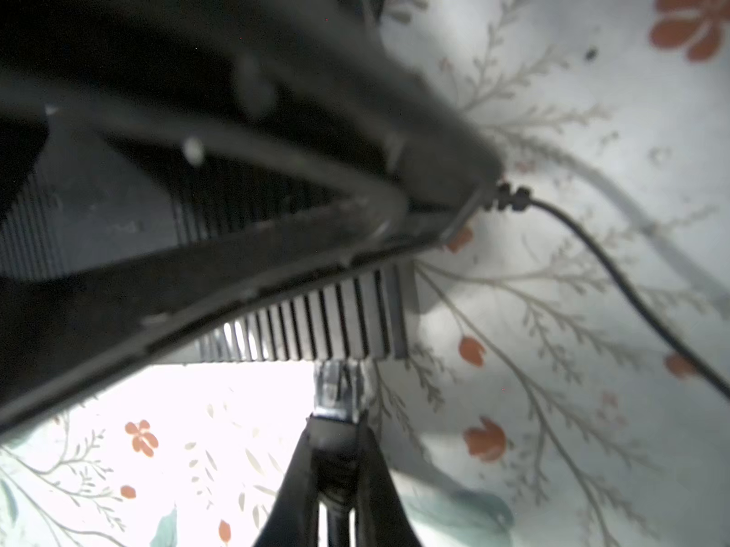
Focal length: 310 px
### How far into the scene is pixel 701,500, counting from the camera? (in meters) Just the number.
0.081

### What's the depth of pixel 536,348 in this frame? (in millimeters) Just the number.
83

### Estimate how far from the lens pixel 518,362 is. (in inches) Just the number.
3.3

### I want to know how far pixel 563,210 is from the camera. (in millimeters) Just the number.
76

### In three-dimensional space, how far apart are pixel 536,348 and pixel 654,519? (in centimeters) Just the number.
4.8

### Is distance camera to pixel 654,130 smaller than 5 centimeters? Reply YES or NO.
NO.

